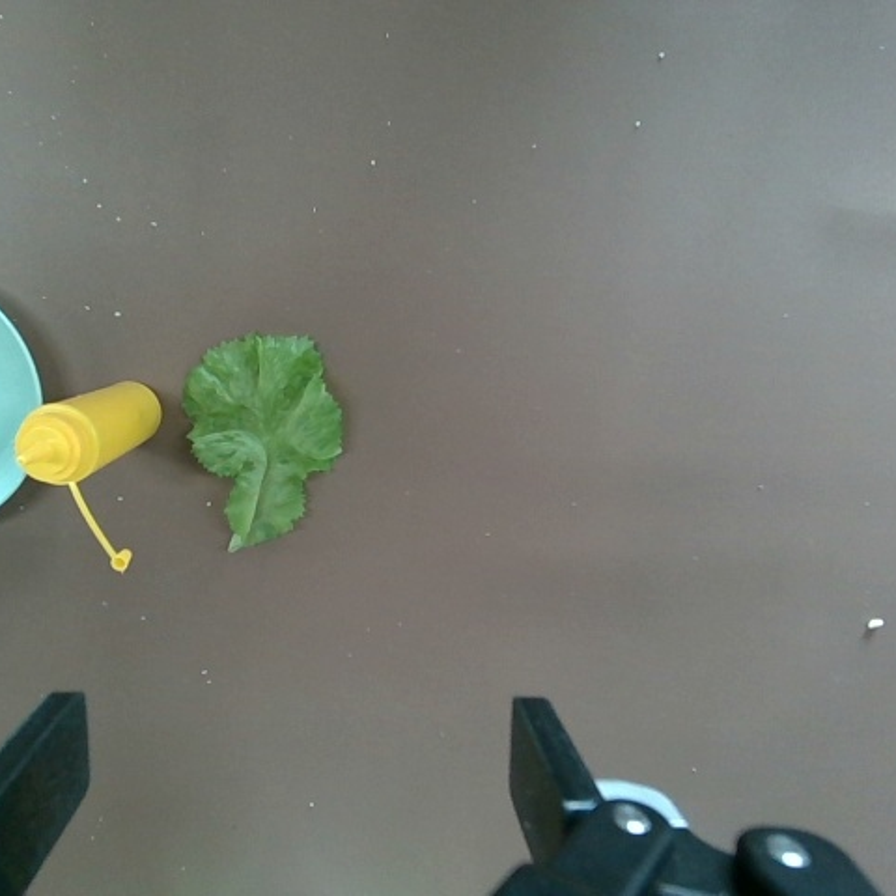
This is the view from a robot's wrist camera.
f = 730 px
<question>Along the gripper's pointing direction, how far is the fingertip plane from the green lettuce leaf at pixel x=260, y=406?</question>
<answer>15.0 inches.</answer>
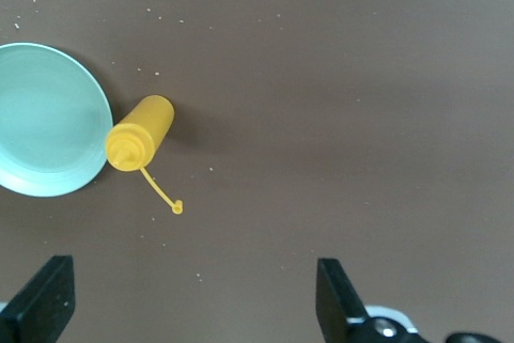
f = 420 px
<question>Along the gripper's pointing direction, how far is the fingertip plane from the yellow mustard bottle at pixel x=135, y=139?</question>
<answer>8.8 inches.</answer>
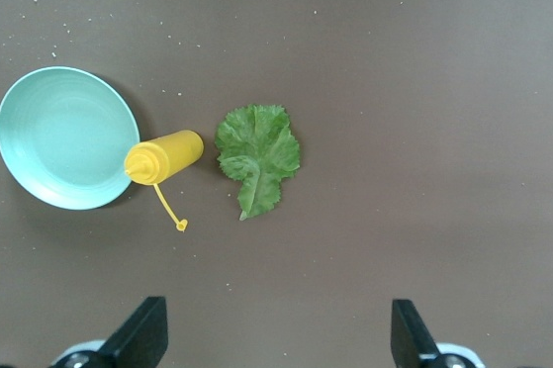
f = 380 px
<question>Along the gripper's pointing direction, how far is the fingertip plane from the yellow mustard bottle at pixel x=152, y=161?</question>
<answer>9.5 inches.</answer>
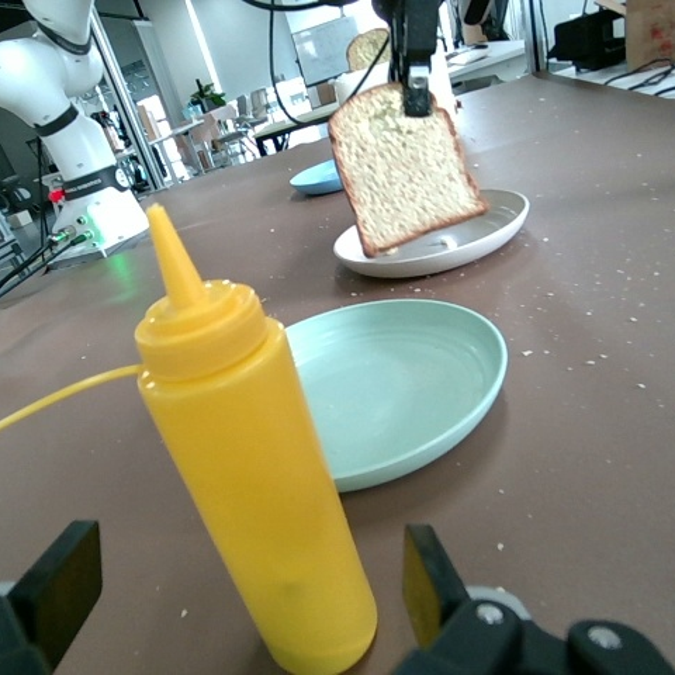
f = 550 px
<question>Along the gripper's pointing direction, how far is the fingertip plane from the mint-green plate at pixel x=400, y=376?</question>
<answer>8.0 inches.</answer>
